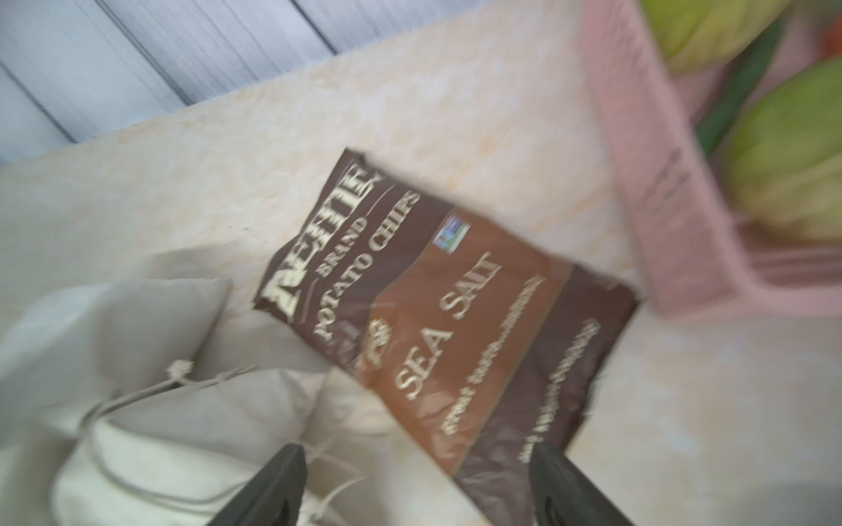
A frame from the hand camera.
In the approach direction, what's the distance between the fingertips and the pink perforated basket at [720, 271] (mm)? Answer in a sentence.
The forward offset of the pink perforated basket at [720, 271] from the gripper's fingertips along the gripper's pointing direction is 63 mm.
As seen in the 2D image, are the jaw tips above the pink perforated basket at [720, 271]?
No.
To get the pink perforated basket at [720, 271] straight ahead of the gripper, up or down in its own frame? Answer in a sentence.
To aim directly at the pink perforated basket at [720, 271], the end effector must shift, in its own frame, up.
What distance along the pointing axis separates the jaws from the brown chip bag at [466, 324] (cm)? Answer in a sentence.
The fingertips would come level with the brown chip bag at [466, 324] after a forward move of 9.7 cm.
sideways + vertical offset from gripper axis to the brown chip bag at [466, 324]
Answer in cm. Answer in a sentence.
Aligning the claw with the brown chip bag at [466, 324] in gripper coordinates takes 3.1 cm right and 2.1 cm down.
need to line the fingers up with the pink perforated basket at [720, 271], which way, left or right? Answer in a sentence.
Compared with the jaws, the pink perforated basket at [720, 271] is off to the right.
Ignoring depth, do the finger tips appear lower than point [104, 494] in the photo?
No.
